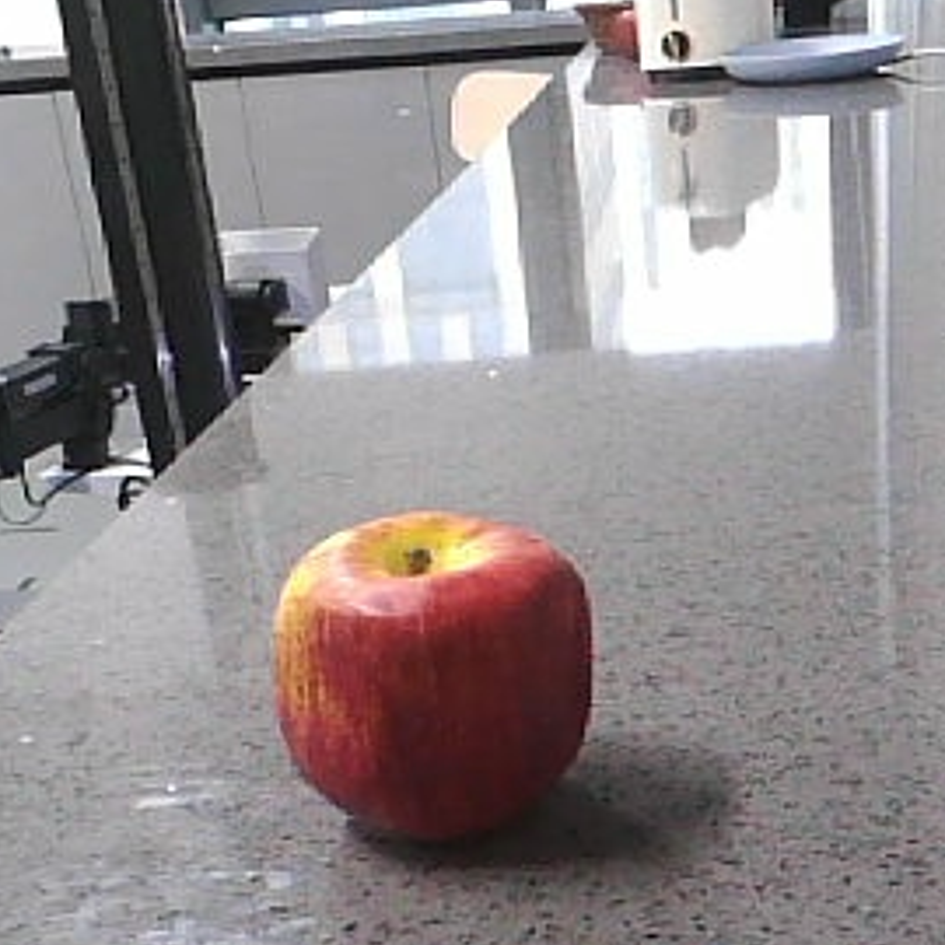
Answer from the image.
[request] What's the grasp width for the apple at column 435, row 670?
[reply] 2.7 inches
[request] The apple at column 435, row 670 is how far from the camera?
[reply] 14.1 inches
